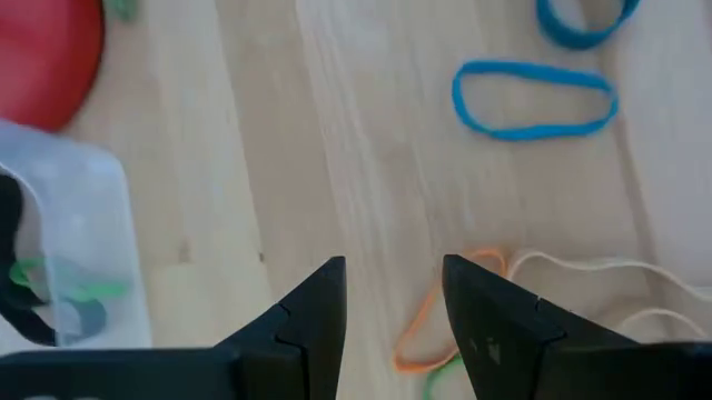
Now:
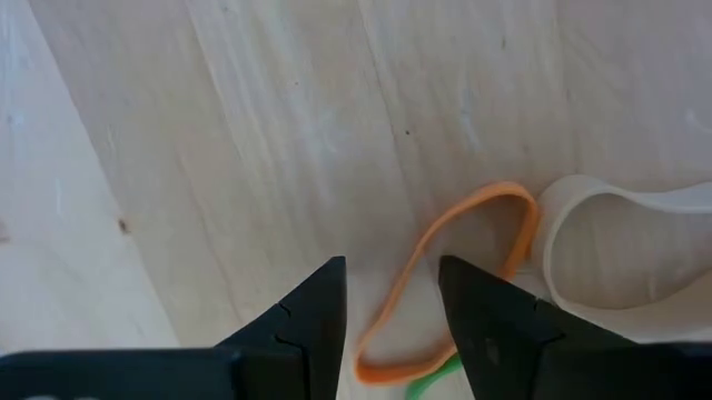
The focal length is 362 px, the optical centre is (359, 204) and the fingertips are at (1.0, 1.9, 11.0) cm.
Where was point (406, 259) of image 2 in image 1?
[430, 288]
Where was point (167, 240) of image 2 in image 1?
[286, 267]
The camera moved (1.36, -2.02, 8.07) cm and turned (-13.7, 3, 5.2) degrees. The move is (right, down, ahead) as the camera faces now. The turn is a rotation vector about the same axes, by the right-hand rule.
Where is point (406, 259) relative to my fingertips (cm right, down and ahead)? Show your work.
Same point in image 1: (430, 288)
Lens distortion: small
With the camera's turn undone = (430, 288) rotated by (13.7, -3, -5.2) degrees = (412, 194)
Parallax in y = 194 - 259 = -65 px
Pixels from centre = 194 - 204 = -10 px
Depth = (focal length * move down - pixels from centre * move ahead) / parallax = (362 * (-2.02) - (-10) * 8.07) / (-65) = (-731.24 - (-80.7)) / (-65) = -650.54 / (-65) = 10.0 cm
Right of the camera = (x - centre x) * depth / focal length = (406 - 359) * 10.0 / 362 = 1.3 cm
Down from the camera = (y - centre y) * depth / focal length = (259 - 204) * 10.0 / 362 = 1.5 cm
From the fingertips = (right, down, depth) - fingertips = (1.3, 1.5, 10.0) - (1.0, 1.9, 11.0) = (0.3, -0.4, -1.0) cm
Would the fingertips close on that exact spot? yes
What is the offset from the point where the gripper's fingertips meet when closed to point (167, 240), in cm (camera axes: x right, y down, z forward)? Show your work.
Same point in image 1: (286, 267)
Lens distortion: small
With the camera's turn undone = (286, 267) rotated by (13.7, -3, -5.2) degrees = (269, 187)
Parallax in x = 269 - 167 = 102 px
Pixels from centre = 269 - 359 = -90 px
Depth = (focal length * move right - pixels from centre * move ahead) / parallax = (362 * 1.36 - (-90) * 8.07) / 102 = (492.32 - (-726.3)) / 102 = 1218.62 / 102 = 11.9 cm
Right of the camera = (x - centre x) * depth / focal length = (167 - 359) * 11.9 / 362 = -6.3 cm
Down from the camera = (y - centre y) * depth / focal length = (240 - 204) * 11.9 / 362 = 1.2 cm
From the fingertips = (right, down, depth) - fingertips = (-6.3, 1.2, 11.9) - (1.0, 1.9, 11.0) = (-7.3, -0.7, 0.9) cm
Would the fingertips close on that exact spot? no
